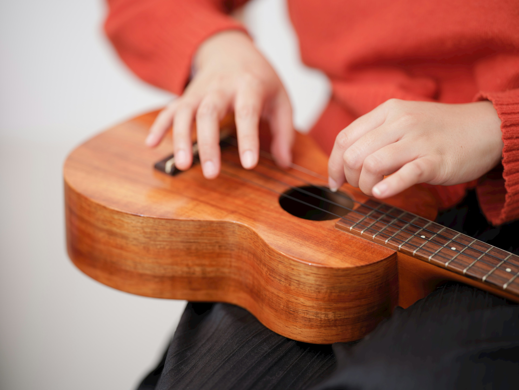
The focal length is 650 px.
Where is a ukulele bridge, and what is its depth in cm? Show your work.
Pixel: (170, 159)
Endpoints: (156, 169), (230, 137)
Span in the image = √((230 - 156)² + (169 - 137)²) = 81 px
Real span ≈ 6.0 cm
Distance = focal length · real span / span in the image = 650 · 6.0 / 81 = 48.1 cm
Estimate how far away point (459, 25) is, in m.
0.45
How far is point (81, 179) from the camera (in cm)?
46.6
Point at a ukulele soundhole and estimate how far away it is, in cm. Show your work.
Pixel: (315, 203)
Endpoints: (279, 200), (352, 206)
Span in the image = √((352 - 279)² + (206 - 200)²) = 73 px
Real span ≈ 5.4 cm
Distance = focal length · real span / span in the image = 650 · 5.4 / 73 = 48.1 cm
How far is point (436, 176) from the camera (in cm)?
39.1
